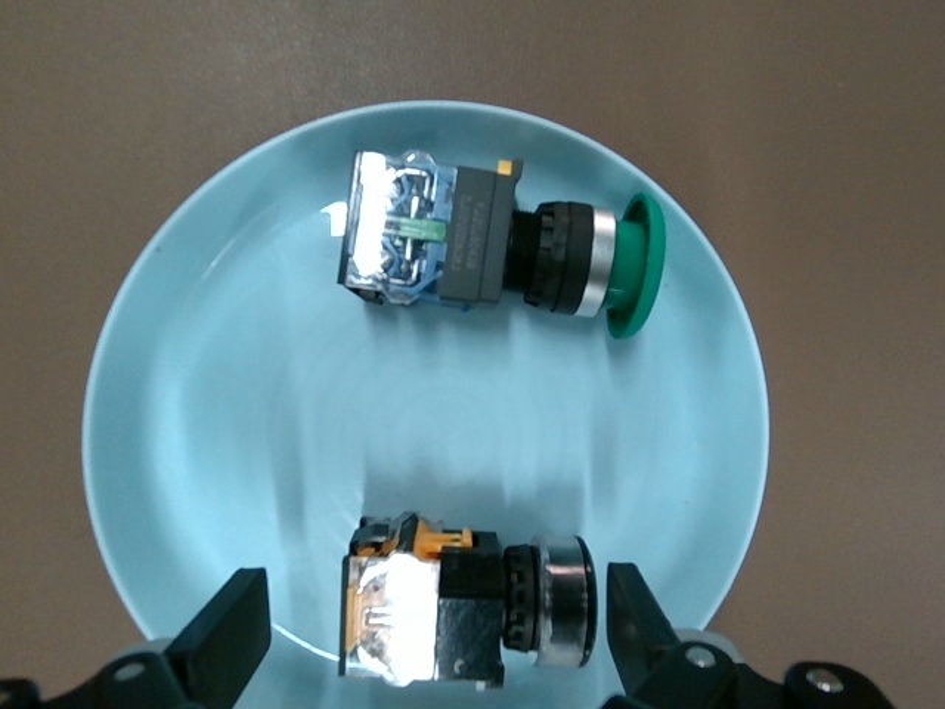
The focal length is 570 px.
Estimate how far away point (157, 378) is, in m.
0.16
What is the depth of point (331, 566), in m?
0.17
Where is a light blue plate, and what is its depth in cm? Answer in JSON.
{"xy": [267, 409], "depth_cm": 16.5}
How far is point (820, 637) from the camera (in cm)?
18.8
